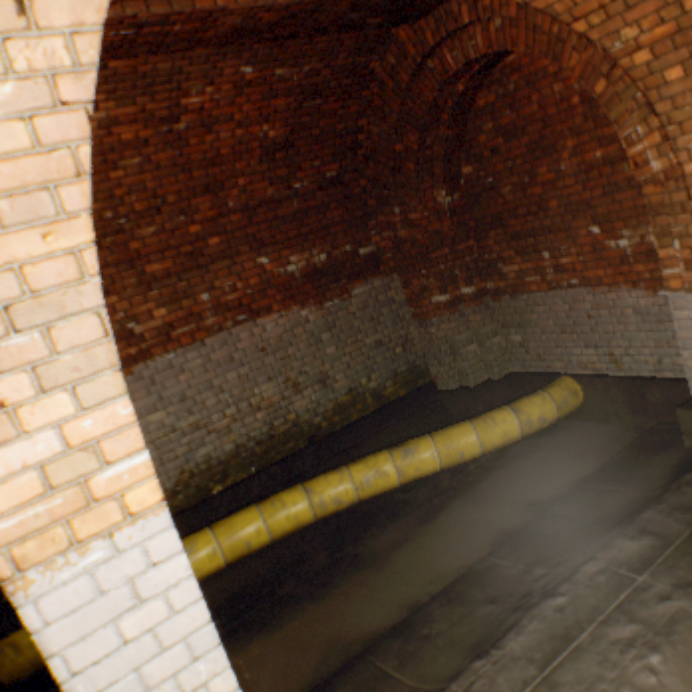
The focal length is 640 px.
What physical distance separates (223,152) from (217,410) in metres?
2.79

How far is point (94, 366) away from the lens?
2060mm

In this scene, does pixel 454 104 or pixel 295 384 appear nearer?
pixel 454 104

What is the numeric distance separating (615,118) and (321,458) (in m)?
5.02

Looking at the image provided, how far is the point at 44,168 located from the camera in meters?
1.89

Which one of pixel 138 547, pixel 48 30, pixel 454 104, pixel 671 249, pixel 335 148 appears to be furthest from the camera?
pixel 335 148

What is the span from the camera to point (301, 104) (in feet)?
22.7

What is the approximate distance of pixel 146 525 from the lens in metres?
2.17

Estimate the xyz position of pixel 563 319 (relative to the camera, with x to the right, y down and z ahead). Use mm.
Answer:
(2575, -318, 7151)

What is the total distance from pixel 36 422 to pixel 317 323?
601 cm

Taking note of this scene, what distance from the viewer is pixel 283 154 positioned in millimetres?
7243

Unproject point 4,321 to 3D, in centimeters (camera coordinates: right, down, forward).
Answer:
(-92, -7, 194)

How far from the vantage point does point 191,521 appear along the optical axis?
23.6 feet

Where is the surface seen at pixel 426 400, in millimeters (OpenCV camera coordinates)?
(1144, 742, 8602)

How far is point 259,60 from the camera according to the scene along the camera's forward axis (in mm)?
6133

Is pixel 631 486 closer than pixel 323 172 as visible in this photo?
Yes

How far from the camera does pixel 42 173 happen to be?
1893mm

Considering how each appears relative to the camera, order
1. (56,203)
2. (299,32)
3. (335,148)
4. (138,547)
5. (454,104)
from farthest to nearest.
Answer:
(335,148), (454,104), (299,32), (138,547), (56,203)

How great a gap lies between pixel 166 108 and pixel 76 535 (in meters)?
4.95

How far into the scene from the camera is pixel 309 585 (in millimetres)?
6133

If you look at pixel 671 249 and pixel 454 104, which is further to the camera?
pixel 454 104

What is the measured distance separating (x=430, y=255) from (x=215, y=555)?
421 centimetres

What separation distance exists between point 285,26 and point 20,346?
439 cm
